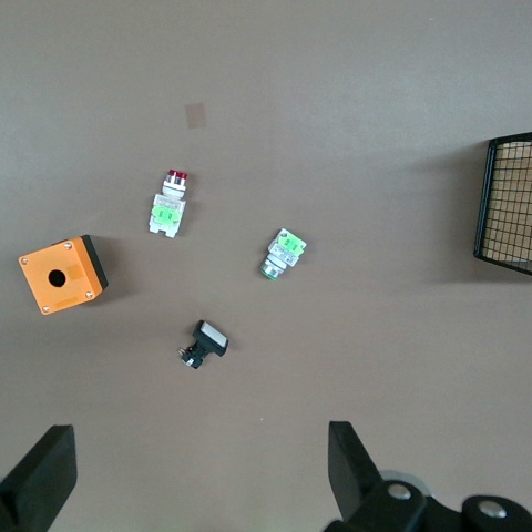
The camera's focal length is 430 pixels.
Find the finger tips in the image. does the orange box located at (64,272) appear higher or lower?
Higher.
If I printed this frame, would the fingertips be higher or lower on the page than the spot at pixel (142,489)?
Higher.
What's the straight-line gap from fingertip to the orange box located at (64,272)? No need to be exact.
408 millimetres.
